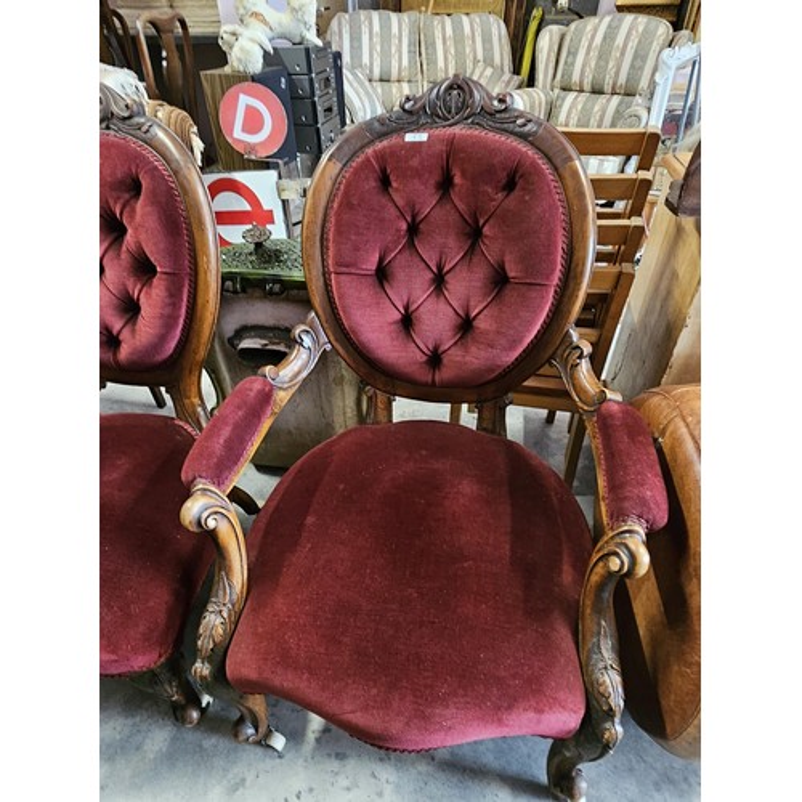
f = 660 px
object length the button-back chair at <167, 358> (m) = 1.1
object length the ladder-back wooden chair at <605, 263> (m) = 0.8
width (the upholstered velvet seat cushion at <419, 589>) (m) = 0.5
